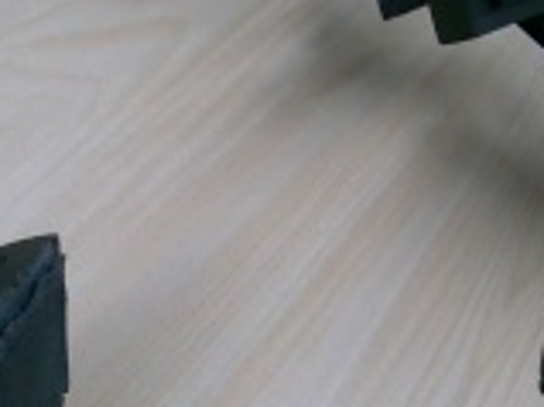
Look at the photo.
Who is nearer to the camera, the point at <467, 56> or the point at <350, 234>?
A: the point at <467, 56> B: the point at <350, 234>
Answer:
B
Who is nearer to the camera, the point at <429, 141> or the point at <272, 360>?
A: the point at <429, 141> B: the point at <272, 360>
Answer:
B
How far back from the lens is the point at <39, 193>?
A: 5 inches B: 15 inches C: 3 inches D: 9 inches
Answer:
D
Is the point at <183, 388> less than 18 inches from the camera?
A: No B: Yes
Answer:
B
